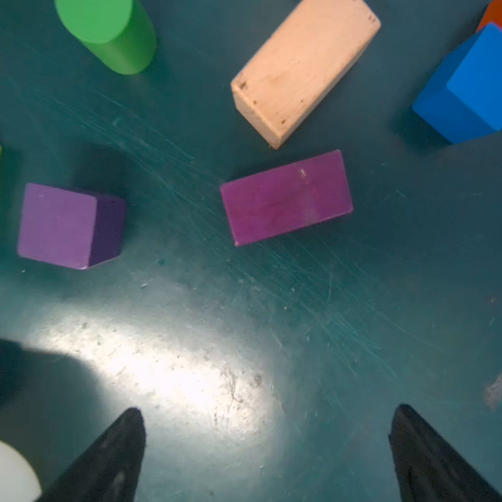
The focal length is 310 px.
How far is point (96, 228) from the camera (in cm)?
13.0
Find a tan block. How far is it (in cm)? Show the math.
Pixel: (301, 69)
Opposite edges: (272, 33), (332, 87)
Span in the image = √((332 - 272)² + (87 - 33)²) = 81 px
Real span ≈ 3.1 cm
Distance = focal length · real span / span in the image = 310 · 3.1 / 81 = 11.9 cm
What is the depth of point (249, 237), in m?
0.15
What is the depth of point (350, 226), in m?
0.16
